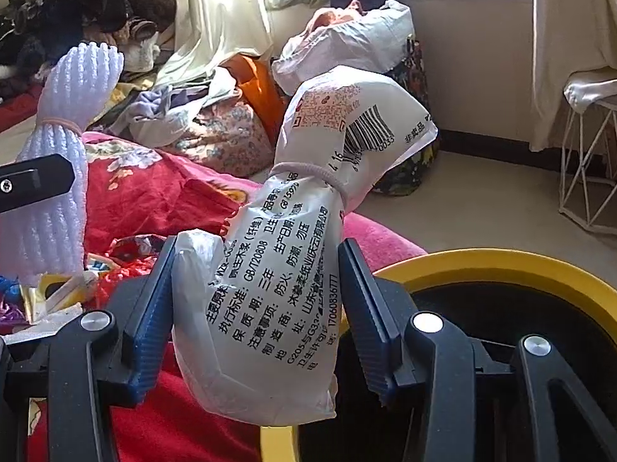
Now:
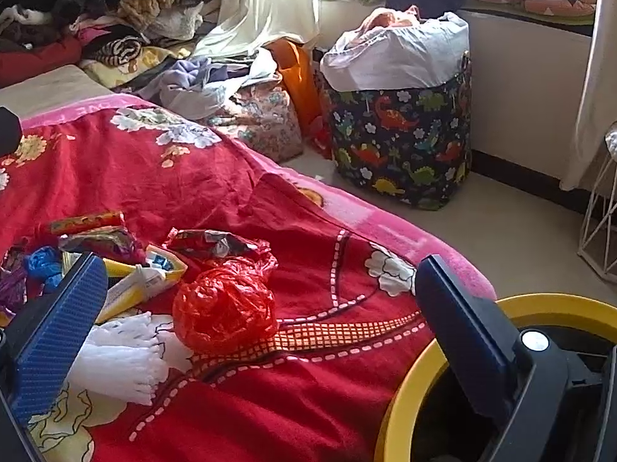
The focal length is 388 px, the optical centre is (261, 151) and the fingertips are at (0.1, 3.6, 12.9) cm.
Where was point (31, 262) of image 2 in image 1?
out of view
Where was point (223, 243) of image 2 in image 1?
[146, 243]
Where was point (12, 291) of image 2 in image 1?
out of view
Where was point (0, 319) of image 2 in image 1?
out of view
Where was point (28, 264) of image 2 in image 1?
out of view
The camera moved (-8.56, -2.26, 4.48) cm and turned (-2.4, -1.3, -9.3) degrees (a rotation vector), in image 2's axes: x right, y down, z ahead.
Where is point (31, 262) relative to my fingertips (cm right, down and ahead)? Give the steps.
Same point in image 1: out of view, so can't triangulate
Depth ≈ 28.9 cm
Right of the camera ≈ -20.4 cm
Down from the camera ≈ 9.8 cm
From the fingertips = (right, down, depth) − fingertips = (-20.4, 9.8, 28.9) − (0.1, 3.6, 12.9) = (-20.5, 6.2, 16.0) cm
Between the fingers? no
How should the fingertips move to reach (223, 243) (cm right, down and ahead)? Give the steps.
Same point in image 1: (146, 243)
Lens distortion: too large to triangulate
Depth ≈ 32.8 cm
Right of the camera ≈ -3.3 cm
Down from the camera ≈ 8.0 cm
From the fingertips = (right, down, depth) − fingertips = (-3.3, 8.0, 32.8) − (0.1, 3.6, 12.9) = (-3.4, 4.4, 19.9) cm
Between the fingers? no
